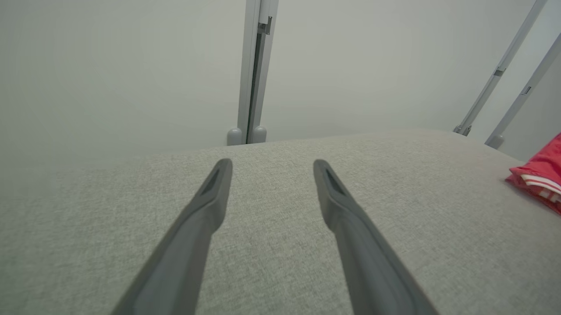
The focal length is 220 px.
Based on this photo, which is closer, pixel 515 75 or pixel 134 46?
pixel 134 46

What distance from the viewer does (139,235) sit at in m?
0.156

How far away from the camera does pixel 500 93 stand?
2.706ft

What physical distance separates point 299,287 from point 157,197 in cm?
14.5

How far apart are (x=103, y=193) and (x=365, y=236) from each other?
0.228m

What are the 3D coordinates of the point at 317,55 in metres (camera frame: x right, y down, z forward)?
(0.097, -0.245, 0.543)

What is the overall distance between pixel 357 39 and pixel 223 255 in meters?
0.607

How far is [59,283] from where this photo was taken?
0.397 feet

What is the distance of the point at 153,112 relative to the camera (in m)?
0.451

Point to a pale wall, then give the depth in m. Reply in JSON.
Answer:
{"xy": [109, 66], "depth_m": 0.377}

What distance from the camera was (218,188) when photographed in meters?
0.083

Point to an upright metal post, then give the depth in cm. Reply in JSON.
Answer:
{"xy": [253, 69], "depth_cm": 51.3}

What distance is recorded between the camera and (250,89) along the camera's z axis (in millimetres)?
519

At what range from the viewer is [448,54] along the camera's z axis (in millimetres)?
719

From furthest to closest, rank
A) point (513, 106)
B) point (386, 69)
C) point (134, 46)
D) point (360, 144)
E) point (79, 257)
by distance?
1. point (513, 106)
2. point (386, 69)
3. point (134, 46)
4. point (360, 144)
5. point (79, 257)

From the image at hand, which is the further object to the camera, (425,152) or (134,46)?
(134,46)

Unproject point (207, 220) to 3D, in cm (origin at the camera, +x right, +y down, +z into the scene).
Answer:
(-2.5, 2.4, 7.4)

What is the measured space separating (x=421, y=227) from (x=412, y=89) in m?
0.717

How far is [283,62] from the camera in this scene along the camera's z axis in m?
0.516
